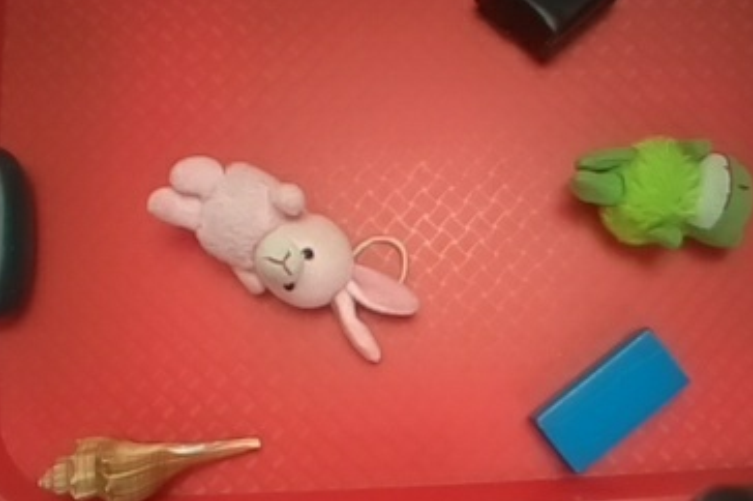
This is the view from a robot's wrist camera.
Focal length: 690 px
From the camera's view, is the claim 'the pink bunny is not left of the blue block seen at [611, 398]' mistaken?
yes
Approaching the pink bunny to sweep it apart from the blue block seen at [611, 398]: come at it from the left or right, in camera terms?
right
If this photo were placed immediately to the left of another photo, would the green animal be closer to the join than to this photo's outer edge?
yes
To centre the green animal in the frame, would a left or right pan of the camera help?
right
